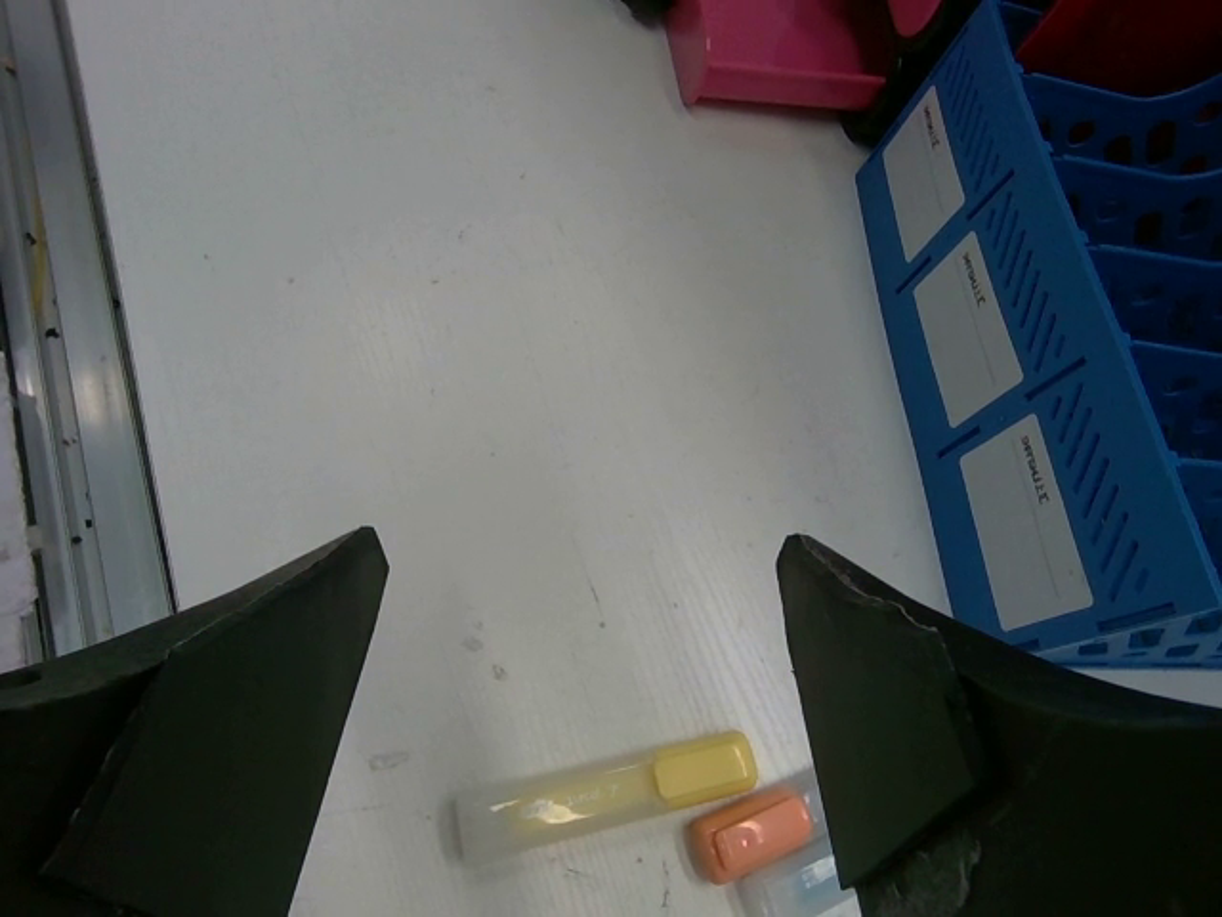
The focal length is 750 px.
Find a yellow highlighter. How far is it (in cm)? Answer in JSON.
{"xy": [569, 803], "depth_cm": 28.1}
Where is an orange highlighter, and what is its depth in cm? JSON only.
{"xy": [774, 822], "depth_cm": 28.6}
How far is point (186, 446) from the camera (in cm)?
30.2
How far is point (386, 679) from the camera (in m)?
0.286
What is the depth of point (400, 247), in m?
0.370
